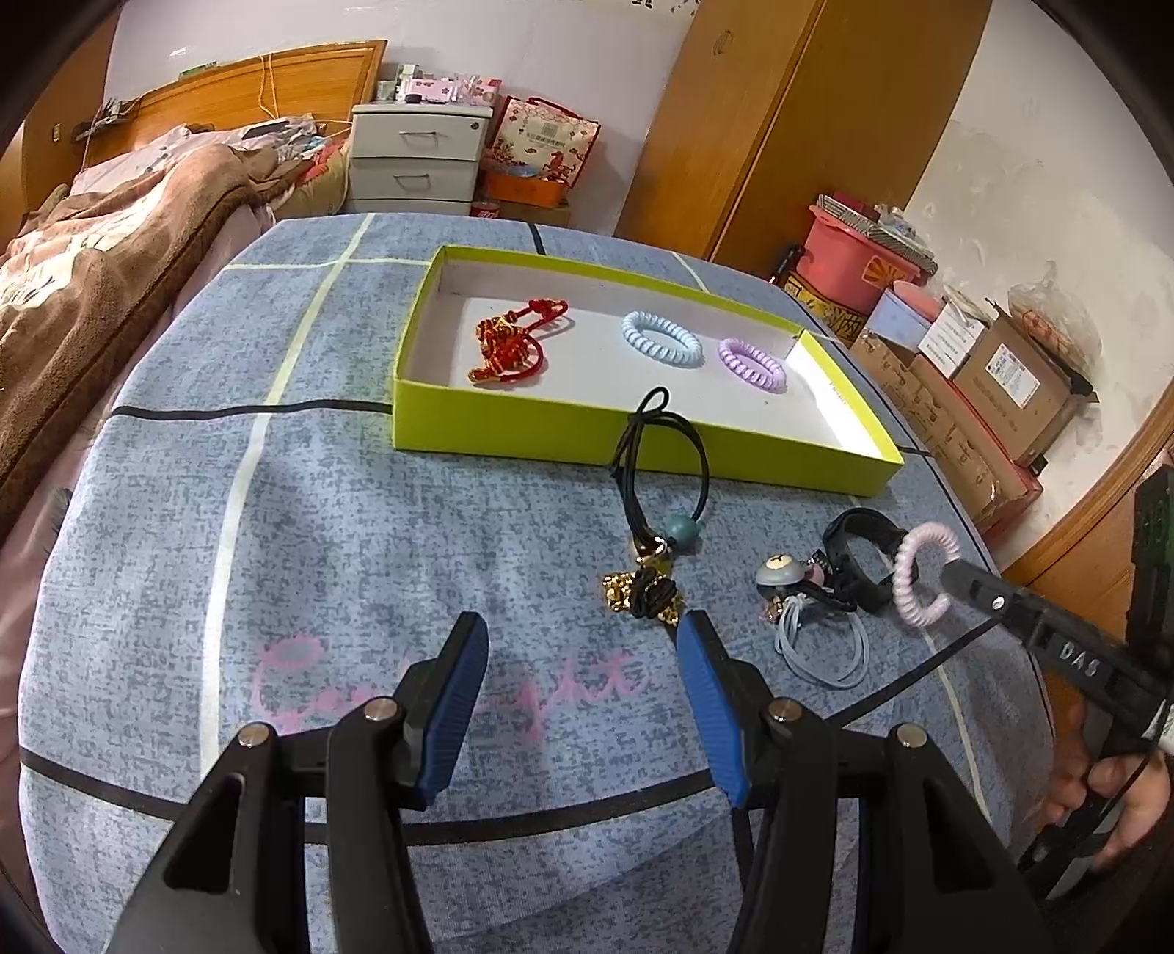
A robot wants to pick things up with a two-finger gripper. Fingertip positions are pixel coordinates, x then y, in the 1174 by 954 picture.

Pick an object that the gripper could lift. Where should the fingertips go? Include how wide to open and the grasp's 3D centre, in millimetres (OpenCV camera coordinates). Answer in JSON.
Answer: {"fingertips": [[864, 560], [927, 560]], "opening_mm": 67, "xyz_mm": [168, 29, 194]}

